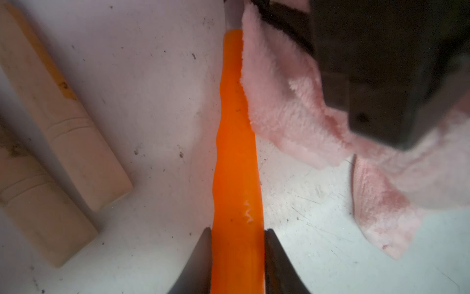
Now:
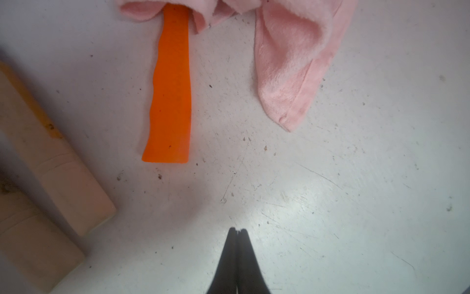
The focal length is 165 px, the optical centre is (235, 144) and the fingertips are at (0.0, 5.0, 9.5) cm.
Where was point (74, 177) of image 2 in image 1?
[88, 144]
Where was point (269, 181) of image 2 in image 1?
[303, 173]
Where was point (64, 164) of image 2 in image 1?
[77, 129]
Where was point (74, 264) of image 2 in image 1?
[86, 240]
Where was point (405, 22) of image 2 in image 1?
out of view
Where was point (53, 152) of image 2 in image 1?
[66, 114]
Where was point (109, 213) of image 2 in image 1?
[125, 190]
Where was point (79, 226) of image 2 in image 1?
[92, 200]
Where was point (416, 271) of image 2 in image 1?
out of view
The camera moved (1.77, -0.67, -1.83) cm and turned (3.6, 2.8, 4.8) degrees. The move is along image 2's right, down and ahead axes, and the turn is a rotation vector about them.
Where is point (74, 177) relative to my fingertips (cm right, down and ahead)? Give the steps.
In image 1: (88, 144)
Lens distortion: small
Without the rotation = (88, 144) rotated by (-3.6, -2.8, -4.8) degrees = (73, 168)
Shift in y = 168 - 177 = -9 px, too small to triangulate
Depth by eye ~ 10.8 cm
Right of the camera ~ -10.6 cm
Down from the camera ~ 2.0 cm
Offset = (right, down, depth) - fingertips = (-10.6, 2.0, 10.8) - (0.0, 5.0, 9.5) = (-10.6, -3.0, 1.3) cm
Is that point where the fingertips would close? no
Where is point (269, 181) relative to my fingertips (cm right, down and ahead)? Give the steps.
In image 1: (303, 173)
Lens distortion: small
Without the rotation = (303, 173) rotated by (-3.6, -2.8, -4.8) degrees = (297, 178)
Shift in x = 297 - 269 = 28 px
Pixels from centre = 297 - 235 = 62 px
Depth = (focal length * move right - pixels from centre * move ahead) / shift = (165 * 1.77 - 62 * (-1.83)) / 28 = (292.05 - (-113.46)) / 28 = 405.51 / 28 = 14.5 cm
Right of the camera ~ 3.0 cm
Down from the camera ~ 3.1 cm
Offset = (right, down, depth) - fingertips = (3.0, 3.1, 14.5) - (0.0, 5.0, 9.5) = (3.0, -1.9, 5.0) cm
Is that point where the fingertips would close? no
